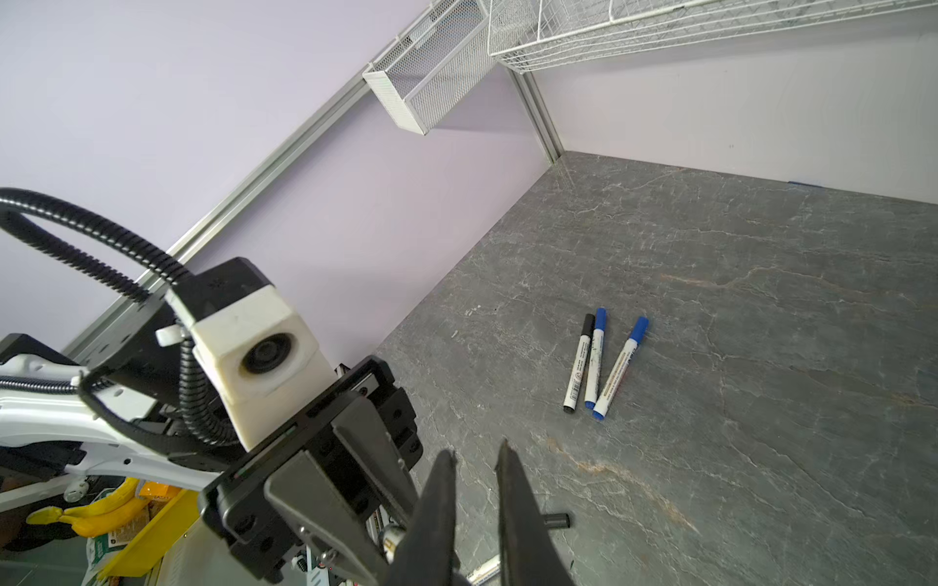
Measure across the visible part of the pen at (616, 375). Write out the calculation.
Real span: about 14.0 cm
Edges: (596, 418), (644, 317)
Span in pixels = sqrt((644 - 596)^2 + (418 - 317)^2) = 112 px
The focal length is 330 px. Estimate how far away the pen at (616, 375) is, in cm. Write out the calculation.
Depth = focal length * real span / span in pixels = 330 * 14.0 / 112 = 41.2 cm
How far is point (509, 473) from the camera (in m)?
0.081
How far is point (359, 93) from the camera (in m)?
0.587
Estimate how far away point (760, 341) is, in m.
0.358
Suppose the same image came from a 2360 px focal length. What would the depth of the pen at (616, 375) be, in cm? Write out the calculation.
Depth = focal length * real span / span in pixels = 2360 * 14.0 / 112 = 295.0 cm
